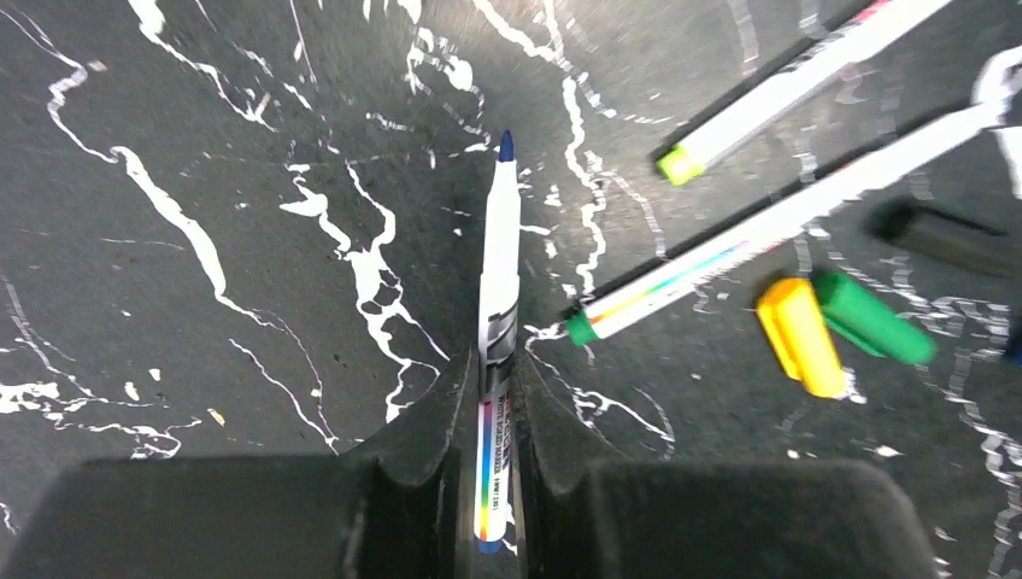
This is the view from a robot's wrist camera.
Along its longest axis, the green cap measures 45 millimetres.
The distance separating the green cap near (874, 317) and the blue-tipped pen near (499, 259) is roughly 117 millimetres.
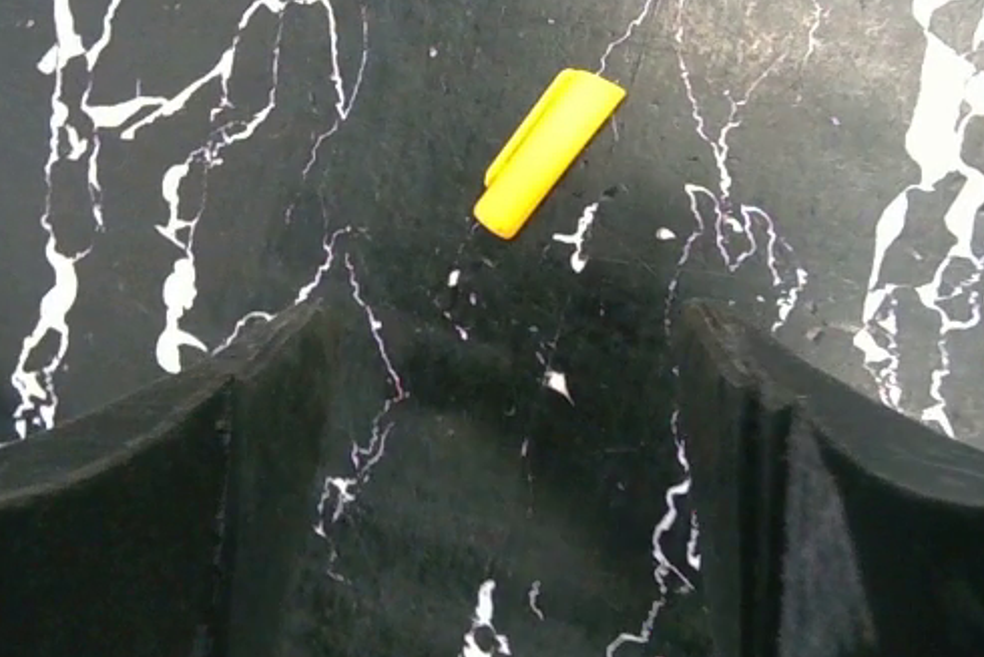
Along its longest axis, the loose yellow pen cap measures 41 millimetres.
